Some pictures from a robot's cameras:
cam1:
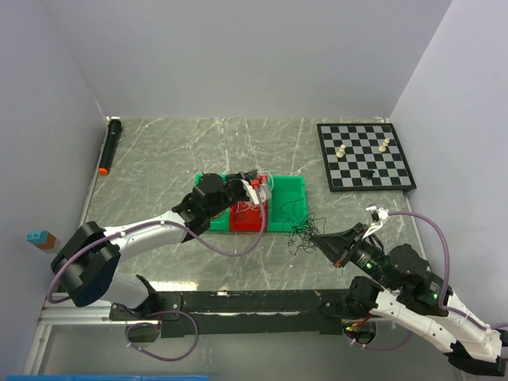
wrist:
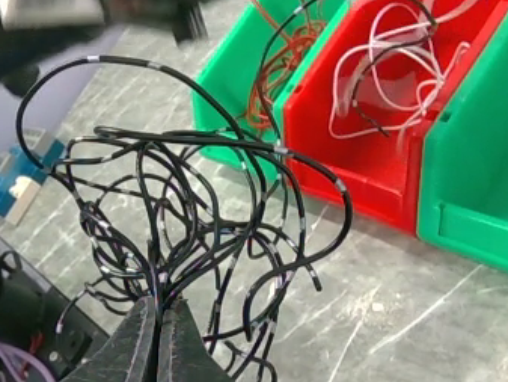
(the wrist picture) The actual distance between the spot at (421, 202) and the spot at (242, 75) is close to 241 millimeters.
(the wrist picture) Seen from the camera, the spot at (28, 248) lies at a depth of 706 millimeters.
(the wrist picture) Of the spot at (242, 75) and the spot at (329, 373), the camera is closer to the spot at (329, 373).
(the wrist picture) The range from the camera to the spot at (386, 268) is 420 millimeters.
